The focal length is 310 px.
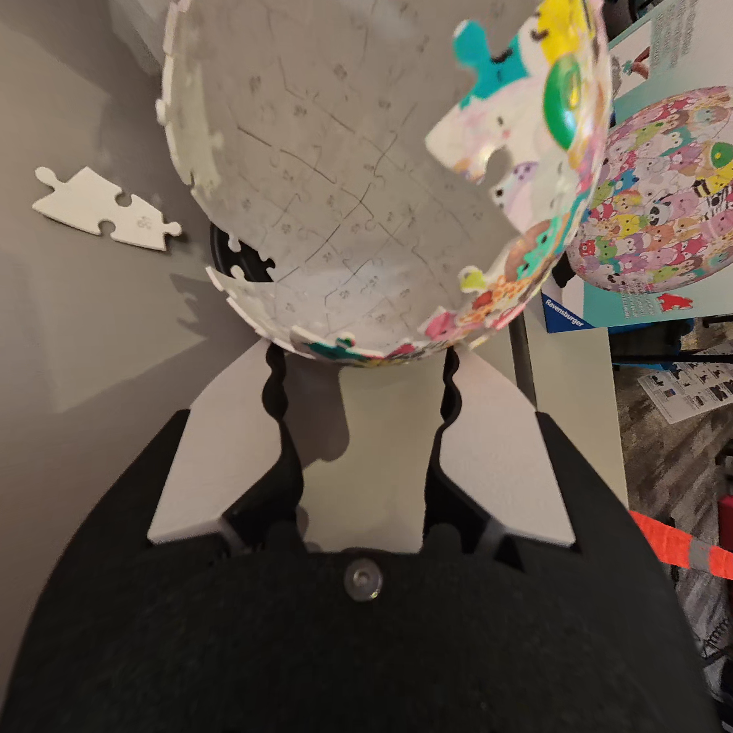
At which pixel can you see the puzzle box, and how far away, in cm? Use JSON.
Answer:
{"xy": [650, 246], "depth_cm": 21.4}

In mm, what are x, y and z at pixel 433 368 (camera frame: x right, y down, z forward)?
(47, 2, 214)

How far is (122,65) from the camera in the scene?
12.8cm

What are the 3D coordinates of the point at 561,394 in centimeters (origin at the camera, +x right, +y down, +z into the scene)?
(18.8, 2.7, 29.7)

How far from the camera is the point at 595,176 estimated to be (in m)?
0.067

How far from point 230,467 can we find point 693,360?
1.733 metres

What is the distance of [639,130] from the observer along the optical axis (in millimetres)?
205

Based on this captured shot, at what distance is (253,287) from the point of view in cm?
13.2

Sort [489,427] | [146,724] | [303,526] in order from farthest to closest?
[303,526] > [489,427] > [146,724]

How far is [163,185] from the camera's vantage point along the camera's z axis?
0.135 metres

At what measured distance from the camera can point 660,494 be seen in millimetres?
2138

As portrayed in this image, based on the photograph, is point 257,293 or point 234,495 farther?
point 257,293

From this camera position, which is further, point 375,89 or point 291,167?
point 291,167

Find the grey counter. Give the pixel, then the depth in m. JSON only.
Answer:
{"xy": [59, 357], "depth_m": 0.117}

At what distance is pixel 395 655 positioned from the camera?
42mm

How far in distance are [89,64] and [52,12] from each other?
18 mm

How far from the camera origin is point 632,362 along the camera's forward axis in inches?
56.45

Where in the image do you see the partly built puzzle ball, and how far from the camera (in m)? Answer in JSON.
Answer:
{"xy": [337, 190], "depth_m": 0.071}

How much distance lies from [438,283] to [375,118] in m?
0.032

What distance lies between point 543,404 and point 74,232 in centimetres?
33.0
